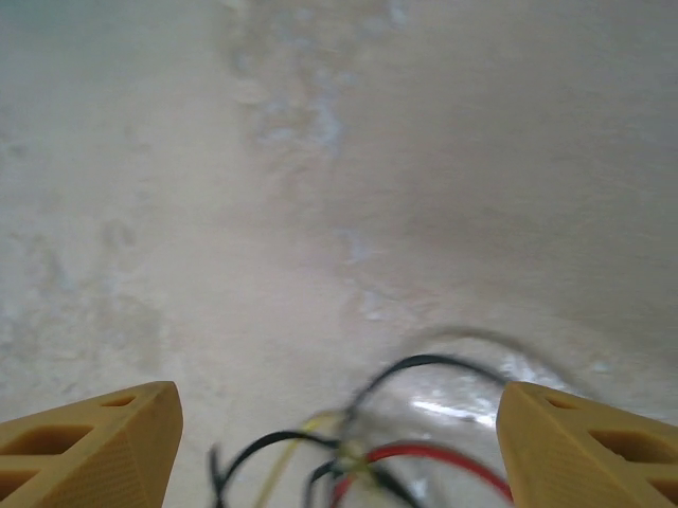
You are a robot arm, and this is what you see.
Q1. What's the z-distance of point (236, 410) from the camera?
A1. The depth is 19.3 centimeters.

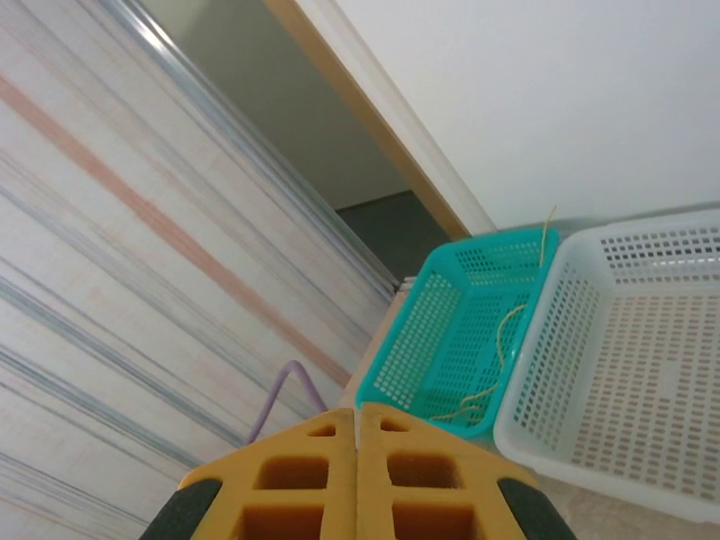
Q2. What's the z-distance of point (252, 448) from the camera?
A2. The depth is 7.3 centimeters.

